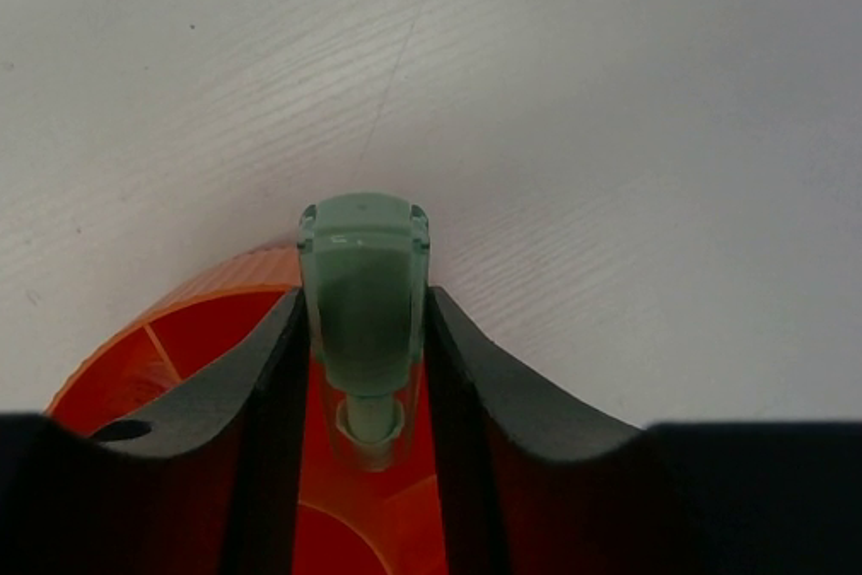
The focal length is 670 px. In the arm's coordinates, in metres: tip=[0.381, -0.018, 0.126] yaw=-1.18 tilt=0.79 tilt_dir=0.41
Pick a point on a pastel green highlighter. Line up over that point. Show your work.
Pastel green highlighter: at (362, 241)
Spot straight below the gripper: (367, 290)
Gap right in the image ≈ -0.001 m
Gap up in the image ≈ 0.014 m
Image right, in the arm's axes = (cos(yaw), sin(yaw)) = (cos(-1.18), sin(-1.18)) = (0.381, -0.925)
Image up, in the arm's axes = (-sin(yaw), cos(yaw)) = (0.925, 0.381)
Move = gap right × image right + gap up × image up = -0.001 × (0.381, -0.925) + 0.014 × (0.925, 0.381) = (0.013, 0.006) m
Goal = tip + move = (0.381, -0.018) + (0.013, 0.006) = (0.394, -0.012) m
Distance to move = √(0.013² + 0.006²) = 0.014 m
Lined up before the move (within 0.02 m)? 0.014 < 0.02, so yes
